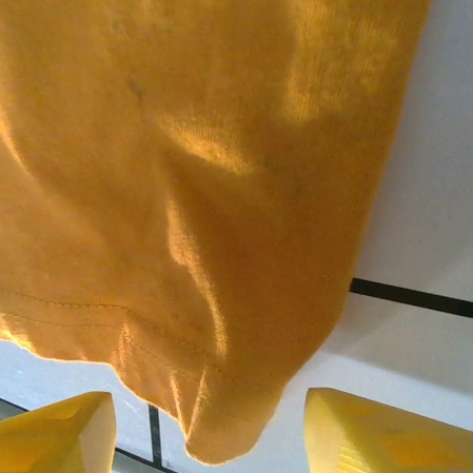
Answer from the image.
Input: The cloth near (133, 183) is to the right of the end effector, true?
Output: no
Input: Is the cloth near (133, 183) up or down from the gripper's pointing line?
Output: up
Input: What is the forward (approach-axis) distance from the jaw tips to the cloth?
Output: approximately 3.0 centimetres
